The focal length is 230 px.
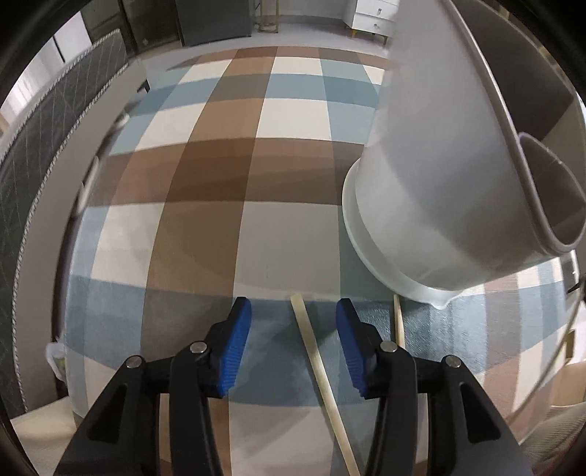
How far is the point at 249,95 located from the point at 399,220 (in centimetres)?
20.7

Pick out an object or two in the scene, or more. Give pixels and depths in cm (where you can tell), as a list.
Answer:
- white utensil holder [436, 176]: 5.2 cm
- chopstick [315, 355]: 11.7 cm
- checked rug [227, 176]: 15.5 cm
- dark quilted seat [33, 154]

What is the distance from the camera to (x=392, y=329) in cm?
12.3

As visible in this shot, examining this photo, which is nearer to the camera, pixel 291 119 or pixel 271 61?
pixel 291 119

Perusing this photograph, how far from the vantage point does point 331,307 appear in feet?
0.418

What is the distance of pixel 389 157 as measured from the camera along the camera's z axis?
0.231 ft

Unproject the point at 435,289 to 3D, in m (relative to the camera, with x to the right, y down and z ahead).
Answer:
(0.081, 0.022, 0.108)

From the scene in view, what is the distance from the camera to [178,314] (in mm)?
122

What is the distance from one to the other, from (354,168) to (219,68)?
0.832ft

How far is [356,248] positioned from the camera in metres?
0.125

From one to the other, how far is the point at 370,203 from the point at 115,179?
21.5 centimetres

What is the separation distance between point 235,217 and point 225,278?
0.040 m

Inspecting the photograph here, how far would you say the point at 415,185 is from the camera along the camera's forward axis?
0.063 m

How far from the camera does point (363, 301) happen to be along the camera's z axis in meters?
0.129

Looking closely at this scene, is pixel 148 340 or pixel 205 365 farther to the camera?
pixel 148 340

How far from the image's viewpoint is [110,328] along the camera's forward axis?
11.4cm

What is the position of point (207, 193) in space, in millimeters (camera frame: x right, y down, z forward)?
(-61, -41, 150)

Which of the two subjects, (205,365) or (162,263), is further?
(162,263)
